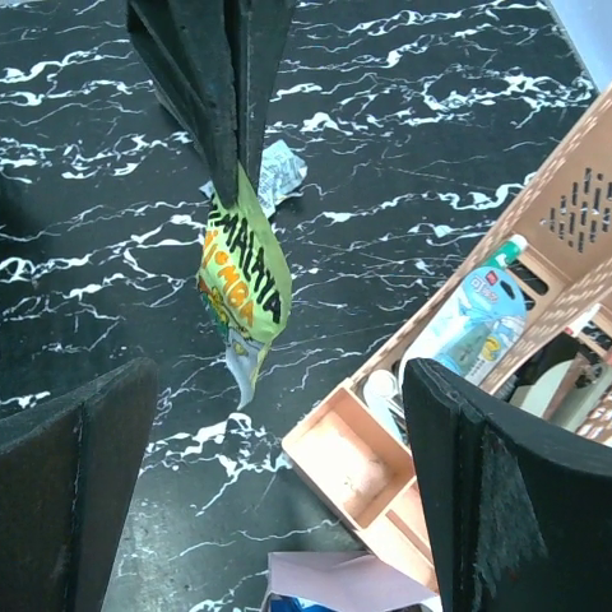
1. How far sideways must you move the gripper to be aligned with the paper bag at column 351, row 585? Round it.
Roughly 3 cm right for the paper bag at column 351, row 585.
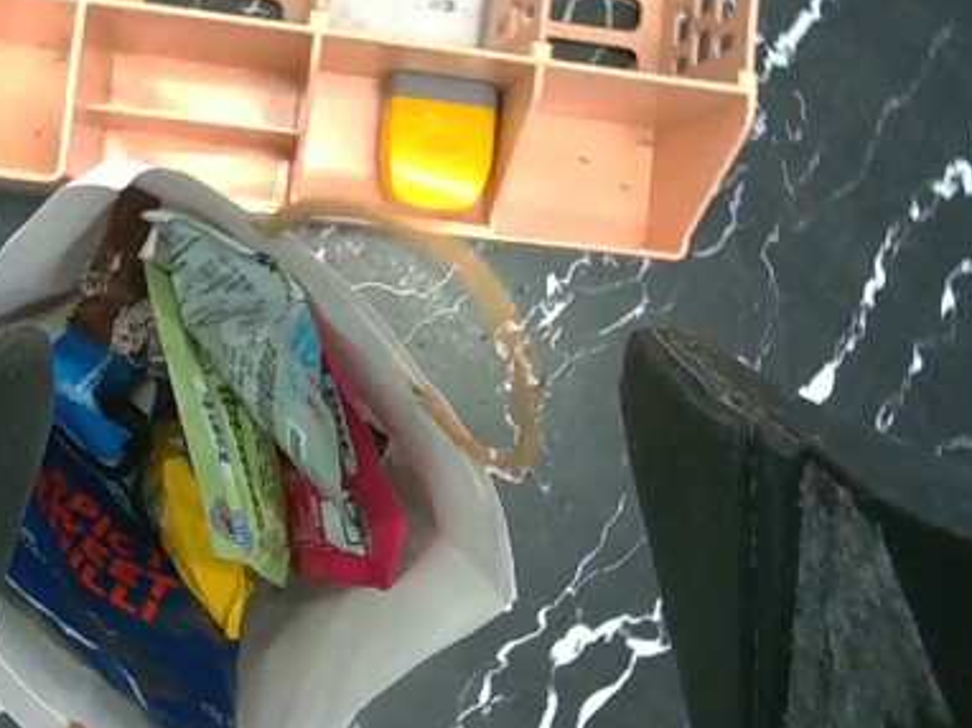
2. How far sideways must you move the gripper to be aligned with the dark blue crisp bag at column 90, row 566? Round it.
Roughly 8 cm left for the dark blue crisp bag at column 90, row 566.
